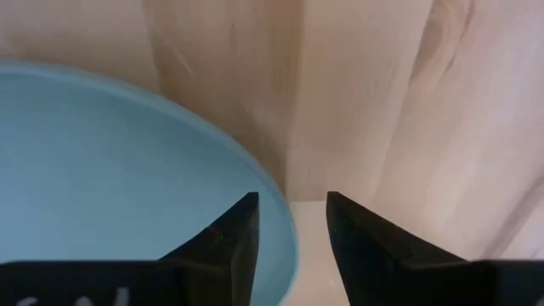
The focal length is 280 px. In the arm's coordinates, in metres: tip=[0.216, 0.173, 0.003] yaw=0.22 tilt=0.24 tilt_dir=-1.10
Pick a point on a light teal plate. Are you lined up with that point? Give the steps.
Light teal plate: pixel (123, 173)
Going straight down, the gripper lands at: (293, 186)
Offset right in the picture ~ -0.066 m
Offset up in the picture ~ 0.012 m
Picture right, in the arm's axes = (cos(yaw), sin(yaw)) = (cos(0.22), sin(0.22)) = (0.976, 0.218)
Picture up, in the arm's axes = (-sin(yaw), cos(yaw)) = (-0.218, 0.976)
Move = offset right * picture right + offset up * picture up = -0.066 * (0.976, 0.218) + 0.012 * (-0.218, 0.976) = (-0.067, -0.003) m
Goal = tip + move = (0.216, 0.173) + (-0.067, -0.003) = (0.149, 0.170) m
Distance to move = sqrt((-0.067)**2 + (-0.003)**2) = 0.067 m
Lined up (within 0.02 m)? 0.067 >= 0.02, so no
